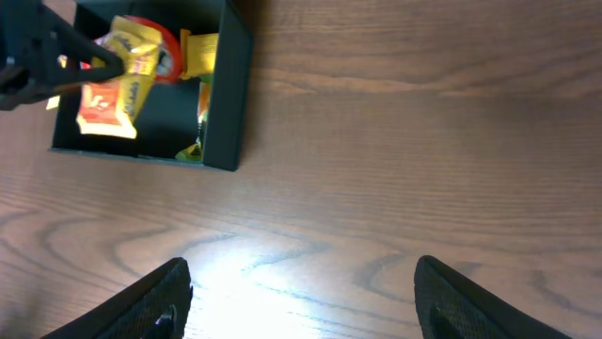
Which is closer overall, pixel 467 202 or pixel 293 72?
pixel 467 202

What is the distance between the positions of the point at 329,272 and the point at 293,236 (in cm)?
5.8

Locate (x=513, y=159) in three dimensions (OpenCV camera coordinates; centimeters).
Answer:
(22.8, -0.9, 32.0)

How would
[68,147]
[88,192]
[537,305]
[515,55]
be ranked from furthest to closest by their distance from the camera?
[88,192], [68,147], [515,55], [537,305]

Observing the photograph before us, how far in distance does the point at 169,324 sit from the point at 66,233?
447 millimetres

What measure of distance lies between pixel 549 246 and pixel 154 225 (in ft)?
1.476

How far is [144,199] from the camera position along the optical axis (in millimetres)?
403

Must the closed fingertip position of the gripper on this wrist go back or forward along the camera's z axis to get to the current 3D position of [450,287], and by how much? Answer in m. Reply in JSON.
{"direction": "back", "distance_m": 0.021}

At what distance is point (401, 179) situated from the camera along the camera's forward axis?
13.43 inches

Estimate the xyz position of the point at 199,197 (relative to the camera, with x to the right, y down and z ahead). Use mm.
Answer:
(-125, 37, 388)

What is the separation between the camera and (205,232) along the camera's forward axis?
1.249 ft

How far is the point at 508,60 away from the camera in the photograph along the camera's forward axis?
332mm

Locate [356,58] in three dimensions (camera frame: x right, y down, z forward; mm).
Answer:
(71, -131, 367)

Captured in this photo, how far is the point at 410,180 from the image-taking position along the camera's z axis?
0.339 metres

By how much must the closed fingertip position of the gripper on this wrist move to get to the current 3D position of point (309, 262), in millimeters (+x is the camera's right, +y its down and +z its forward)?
(14, 73, 257)

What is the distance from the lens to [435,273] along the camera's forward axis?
8.2cm

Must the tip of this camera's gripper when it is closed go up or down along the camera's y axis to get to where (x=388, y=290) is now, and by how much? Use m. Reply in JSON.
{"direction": "down", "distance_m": 0.098}

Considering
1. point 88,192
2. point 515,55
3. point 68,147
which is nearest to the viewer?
point 515,55

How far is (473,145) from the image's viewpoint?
330mm

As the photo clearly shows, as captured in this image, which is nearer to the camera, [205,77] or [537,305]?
[537,305]

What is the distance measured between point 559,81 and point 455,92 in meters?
0.102

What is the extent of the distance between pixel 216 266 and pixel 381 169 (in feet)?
0.753

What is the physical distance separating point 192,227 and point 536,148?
0.401 metres

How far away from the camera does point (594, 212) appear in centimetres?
30.1

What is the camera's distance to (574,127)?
312 mm

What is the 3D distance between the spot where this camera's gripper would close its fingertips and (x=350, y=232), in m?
0.261

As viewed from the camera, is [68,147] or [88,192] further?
[88,192]
